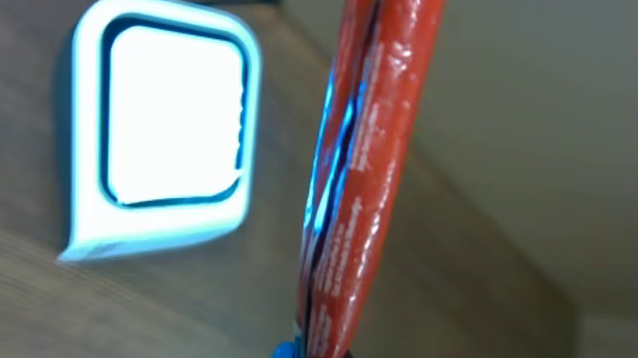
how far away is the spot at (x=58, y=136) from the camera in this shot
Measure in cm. 24.6 cm
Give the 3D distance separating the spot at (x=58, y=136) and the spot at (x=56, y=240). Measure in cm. 5.6 cm
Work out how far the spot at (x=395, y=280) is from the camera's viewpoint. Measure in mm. 422 mm
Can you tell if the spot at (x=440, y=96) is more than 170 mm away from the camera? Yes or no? Yes
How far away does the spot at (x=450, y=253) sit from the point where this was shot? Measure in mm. 487 mm
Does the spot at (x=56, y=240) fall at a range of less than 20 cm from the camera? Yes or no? No
